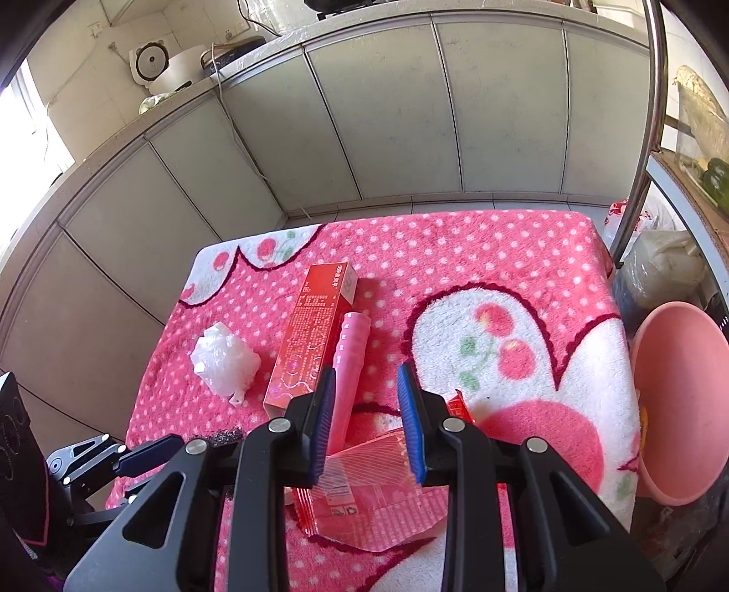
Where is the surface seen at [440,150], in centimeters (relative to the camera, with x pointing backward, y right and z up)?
(-83.0, 25.3, 51.1)

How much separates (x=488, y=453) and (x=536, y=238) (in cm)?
23.0

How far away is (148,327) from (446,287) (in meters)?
0.762

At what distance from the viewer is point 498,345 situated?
19.5 centimetres

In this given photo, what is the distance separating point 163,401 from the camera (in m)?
0.248

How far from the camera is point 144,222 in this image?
1.863 feet

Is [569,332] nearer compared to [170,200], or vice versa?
[569,332]

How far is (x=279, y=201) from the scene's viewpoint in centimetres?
115.7

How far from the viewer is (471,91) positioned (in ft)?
2.041

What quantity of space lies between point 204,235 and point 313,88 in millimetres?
600

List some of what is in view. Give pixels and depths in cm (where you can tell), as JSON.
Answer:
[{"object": "crinkly red wrapper", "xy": [377, 497], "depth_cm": 15.1}, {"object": "pink bowl", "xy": [683, 401]}]

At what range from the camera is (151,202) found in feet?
1.909

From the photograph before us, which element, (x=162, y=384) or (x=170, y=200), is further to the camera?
(x=170, y=200)

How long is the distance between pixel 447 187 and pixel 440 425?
102.8 centimetres

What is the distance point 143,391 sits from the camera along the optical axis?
0.259 m

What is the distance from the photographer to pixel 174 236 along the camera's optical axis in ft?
2.216

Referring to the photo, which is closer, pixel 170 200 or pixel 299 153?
pixel 170 200

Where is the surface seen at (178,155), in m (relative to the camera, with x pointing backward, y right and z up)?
(-0.640, -0.579, 0.449)
